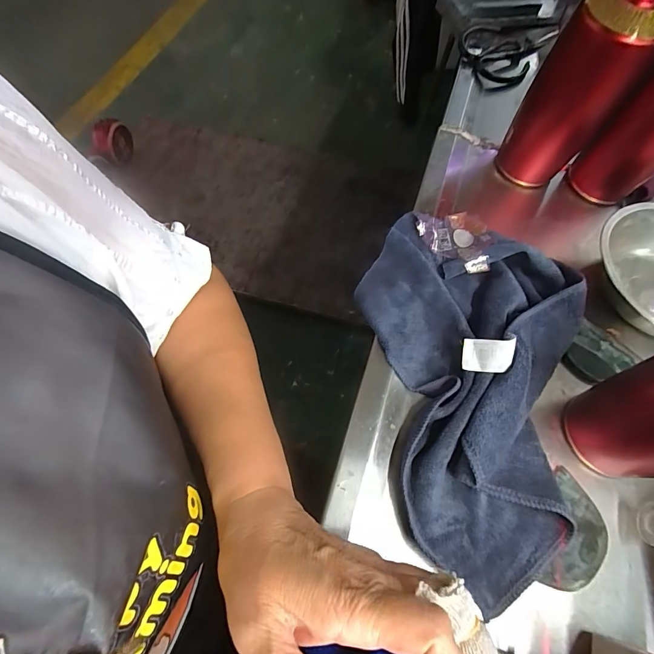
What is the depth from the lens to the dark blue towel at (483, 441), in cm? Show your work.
Edge pixels: (509, 240), (485, 622)
Real size parallel to the image plane ~ 33.9 cm
Size in the image = sqrt((509 - 485)**2 + (622 - 240)**2) = 383 px
Focal length ~ 380 px
Depth = focal length * real size / size in the image = 380 * 33.9 / 383 = 33.6 cm
